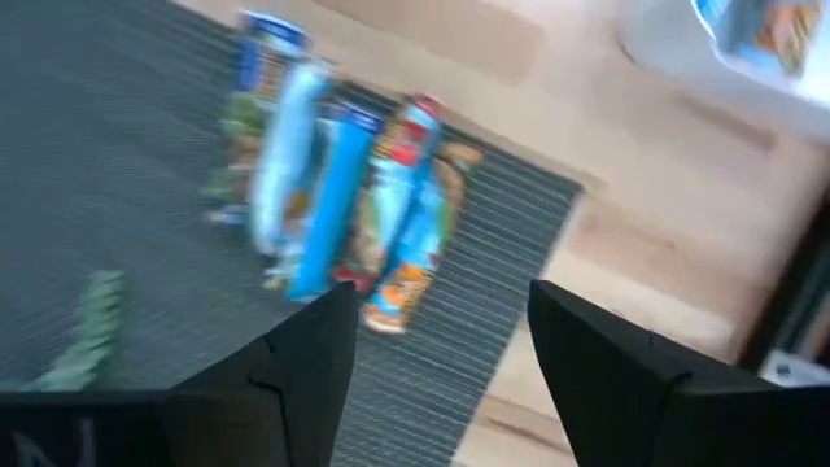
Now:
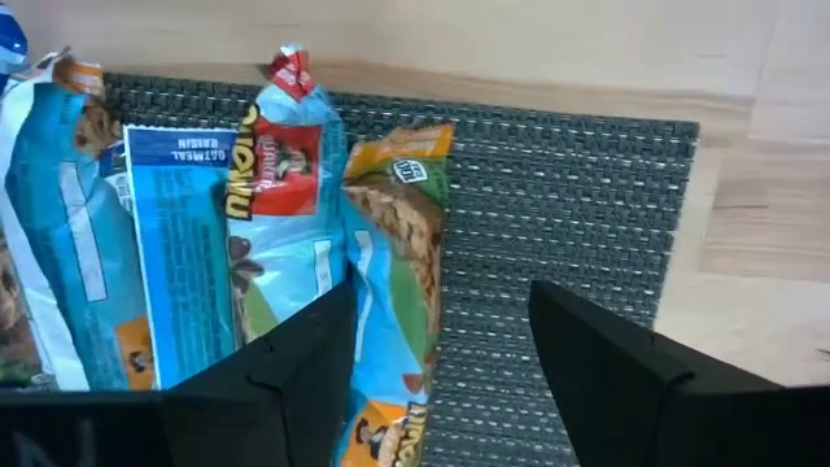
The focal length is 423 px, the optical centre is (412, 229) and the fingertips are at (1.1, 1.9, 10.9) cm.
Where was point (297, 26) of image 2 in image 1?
[429, 84]
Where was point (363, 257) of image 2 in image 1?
[425, 195]
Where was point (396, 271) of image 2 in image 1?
[441, 204]
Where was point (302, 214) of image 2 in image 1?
[411, 166]
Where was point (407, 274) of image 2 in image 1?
[446, 207]
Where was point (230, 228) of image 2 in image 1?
[375, 161]
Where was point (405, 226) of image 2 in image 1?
[453, 185]
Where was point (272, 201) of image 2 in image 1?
[400, 156]
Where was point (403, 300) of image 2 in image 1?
[441, 218]
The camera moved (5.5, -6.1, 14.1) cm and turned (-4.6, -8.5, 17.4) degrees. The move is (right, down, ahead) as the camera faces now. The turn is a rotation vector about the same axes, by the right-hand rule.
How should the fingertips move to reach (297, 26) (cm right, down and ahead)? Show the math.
Match in image 1: (429, 84)
Lens distortion: small
Corrected for the turn = (429, 84) rotated by (4.6, 8.5, -17.4) degrees = (442, 36)
Disparity in x = 442 − 297 = 145 px
Pixels from centre = 442 − 412 = 30 px
Depth = (focal length × move right − pixels from centre × move ahead) ÷ disparity = (423 × 5.5 − 30 × 14.1) ÷ 145 = (2326.5 − 423) ÷ 145 = 1903.5 ÷ 145 = 13.1 cm
Right of the camera = (x − centre x) × depth ÷ focal length = (297 − 412) × 13.1 ÷ 423 = -3.6 cm
Down from the camera = (y − centre y) × depth ÷ focal length = (26 − 229) × 13.1 ÷ 423 = -6.3 cm
From the fingertips = (right, down, depth) − fingertips = (-3.6, -6.3, 13.1) − (1.1, 1.9, 10.9) = (-4.7, -8.2, 2.2) cm
Between the fingers? no
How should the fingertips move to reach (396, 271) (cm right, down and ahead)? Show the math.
Match in image 1: (441, 204)
Lens distortion: small
Corrected for the turn = (441, 204) rotated by (4.6, 8.5, -17.4) degrees = (490, 152)
Disparity in y = 152 − 271 = -119 px
Pixels from centre = 152 − 229 = -77 px
Depth = (focal length × move down − pixels from centre × move ahead) ÷ disparity = (423 × (-6.1) − (-77) × 14.1) ÷ (-119) = (-2580.3 − (-1085.7)) ÷ (-119) = -1494.6 ÷ (-119) = 12.6 cm
Right of the camera = (x − centre x) × depth ÷ focal length = (396 − 412) × 12.6 ÷ 423 = -0.5 cm
Down from the camera = (y − centre y) × depth ÷ focal length = (271 − 229) × 12.6 ÷ 423 = 1.3 cm
From the fingertips = (right, down, depth) − fingertips = (-0.5, 1.3, 12.6) − (1.1, 1.9, 10.9) = (-1.6, -0.6, 1.7) cm
Between the fingers? no
